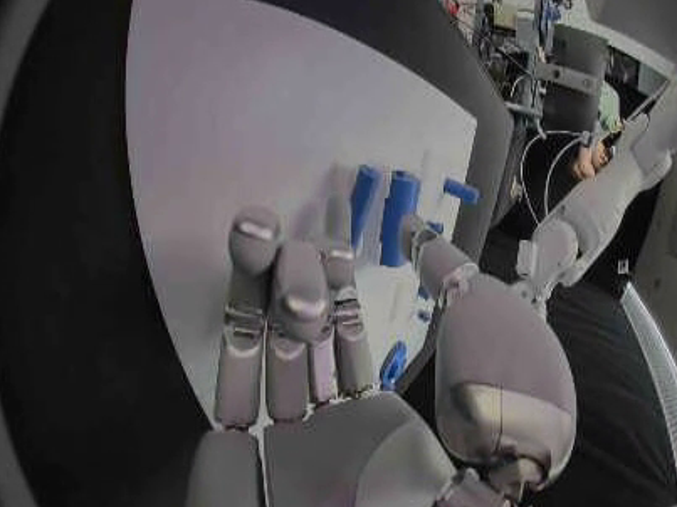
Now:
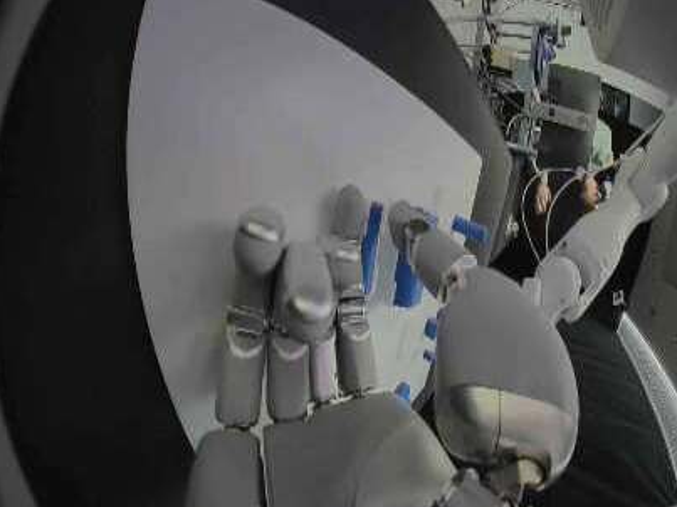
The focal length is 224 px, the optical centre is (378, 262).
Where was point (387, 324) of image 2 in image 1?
[376, 288]
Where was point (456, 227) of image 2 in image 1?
[447, 188]
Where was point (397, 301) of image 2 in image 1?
[384, 261]
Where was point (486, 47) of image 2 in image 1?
[488, 6]
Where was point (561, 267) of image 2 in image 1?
[559, 231]
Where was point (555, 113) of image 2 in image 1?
[560, 75]
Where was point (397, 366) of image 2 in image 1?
[390, 326]
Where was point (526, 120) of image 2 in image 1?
[530, 81]
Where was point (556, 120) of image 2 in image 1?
[561, 82]
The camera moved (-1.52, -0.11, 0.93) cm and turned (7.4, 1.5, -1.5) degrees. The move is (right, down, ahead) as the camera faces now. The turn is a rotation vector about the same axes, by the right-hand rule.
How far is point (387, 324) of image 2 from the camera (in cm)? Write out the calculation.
Same point in image 1: (376, 288)
Lens distortion: too large to triangulate
Depth ≈ 21.5 cm
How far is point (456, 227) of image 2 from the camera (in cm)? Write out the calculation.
Same point in image 1: (447, 188)
Lens distortion: too large to triangulate
Depth ≈ 25.7 cm
